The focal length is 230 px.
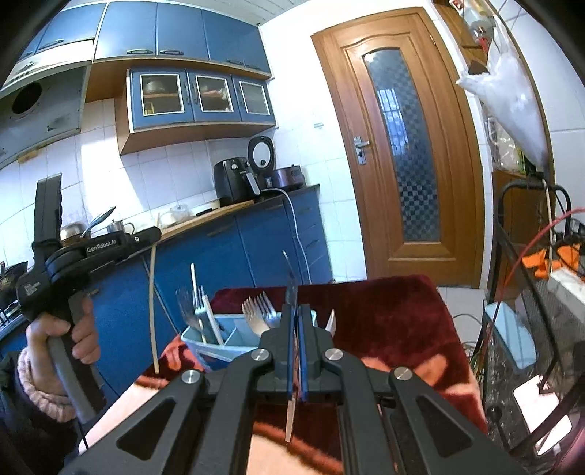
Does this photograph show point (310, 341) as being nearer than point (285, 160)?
Yes

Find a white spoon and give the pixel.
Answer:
(331,322)

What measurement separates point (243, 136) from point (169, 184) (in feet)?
2.441

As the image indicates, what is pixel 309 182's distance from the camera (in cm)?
159.8

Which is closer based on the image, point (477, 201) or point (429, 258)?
point (477, 201)

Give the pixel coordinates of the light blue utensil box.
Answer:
(205, 342)

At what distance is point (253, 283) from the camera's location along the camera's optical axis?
111.1 centimetres

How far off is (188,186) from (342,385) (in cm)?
149.7

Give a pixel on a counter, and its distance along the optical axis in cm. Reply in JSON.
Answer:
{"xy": [209, 215], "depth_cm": 93.2}

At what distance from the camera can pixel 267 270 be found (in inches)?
47.16

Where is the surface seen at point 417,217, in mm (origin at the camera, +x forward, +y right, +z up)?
(1245, 780, 229)

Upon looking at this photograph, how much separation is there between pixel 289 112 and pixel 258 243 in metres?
1.049

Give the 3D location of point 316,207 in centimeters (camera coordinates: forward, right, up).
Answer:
(158.0, 16.7, 32.9)

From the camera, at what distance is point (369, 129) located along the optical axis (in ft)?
3.853

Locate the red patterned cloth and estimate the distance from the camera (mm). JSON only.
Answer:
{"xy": [384, 314], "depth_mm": 386}

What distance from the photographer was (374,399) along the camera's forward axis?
5.5cm

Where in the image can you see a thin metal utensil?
[291, 285]

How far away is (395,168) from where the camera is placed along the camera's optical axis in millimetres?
1199

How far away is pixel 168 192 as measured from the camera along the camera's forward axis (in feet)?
3.910

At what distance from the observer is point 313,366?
7.6cm

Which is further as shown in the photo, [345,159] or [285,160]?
[285,160]

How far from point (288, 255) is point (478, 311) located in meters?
1.230

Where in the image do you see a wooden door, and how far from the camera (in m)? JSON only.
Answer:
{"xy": [399, 154], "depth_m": 1.149}
